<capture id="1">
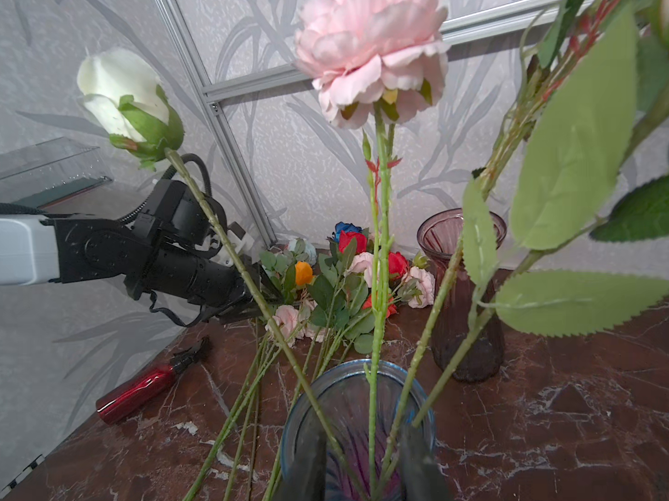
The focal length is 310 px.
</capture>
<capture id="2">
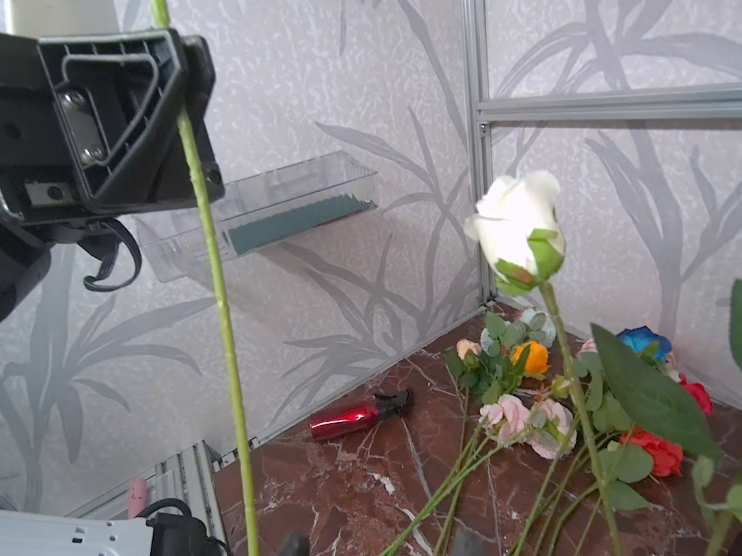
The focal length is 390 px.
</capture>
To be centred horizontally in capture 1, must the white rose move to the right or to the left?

right

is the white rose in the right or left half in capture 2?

right

